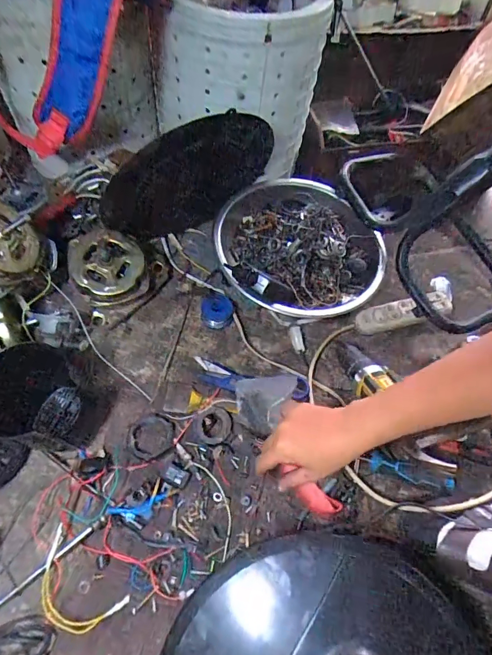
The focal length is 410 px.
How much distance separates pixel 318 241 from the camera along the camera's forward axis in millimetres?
662

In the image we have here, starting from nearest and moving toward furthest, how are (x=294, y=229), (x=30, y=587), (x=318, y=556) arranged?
(x=318, y=556)
(x=30, y=587)
(x=294, y=229)

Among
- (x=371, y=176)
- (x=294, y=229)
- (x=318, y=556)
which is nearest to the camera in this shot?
(x=318, y=556)

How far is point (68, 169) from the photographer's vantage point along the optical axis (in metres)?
0.716

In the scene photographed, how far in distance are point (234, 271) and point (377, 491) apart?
1.230 feet

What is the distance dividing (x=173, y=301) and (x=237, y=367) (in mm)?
167

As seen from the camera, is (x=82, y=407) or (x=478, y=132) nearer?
(x=82, y=407)

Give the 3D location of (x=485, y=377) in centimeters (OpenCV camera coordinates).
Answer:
(22.9, 4.8, 38.8)

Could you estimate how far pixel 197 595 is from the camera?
41.8 centimetres

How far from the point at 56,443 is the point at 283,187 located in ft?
1.882

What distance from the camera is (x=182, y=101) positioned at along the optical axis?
659 mm

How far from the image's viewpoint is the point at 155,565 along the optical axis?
1.614ft

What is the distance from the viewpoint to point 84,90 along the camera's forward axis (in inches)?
21.00

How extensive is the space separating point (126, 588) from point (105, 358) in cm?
31.6

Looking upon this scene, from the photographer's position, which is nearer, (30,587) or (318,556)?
(318,556)

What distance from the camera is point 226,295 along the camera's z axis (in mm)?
718

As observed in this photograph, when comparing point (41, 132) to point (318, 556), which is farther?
point (41, 132)

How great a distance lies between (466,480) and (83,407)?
562 mm

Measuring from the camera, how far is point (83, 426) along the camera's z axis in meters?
0.585

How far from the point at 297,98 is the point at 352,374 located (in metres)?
0.449

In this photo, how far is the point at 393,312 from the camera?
2.291ft

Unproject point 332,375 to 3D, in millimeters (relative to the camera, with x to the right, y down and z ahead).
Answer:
(139, 78, 655)

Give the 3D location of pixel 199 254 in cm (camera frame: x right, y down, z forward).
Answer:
(-8.8, -14.0, 77.0)
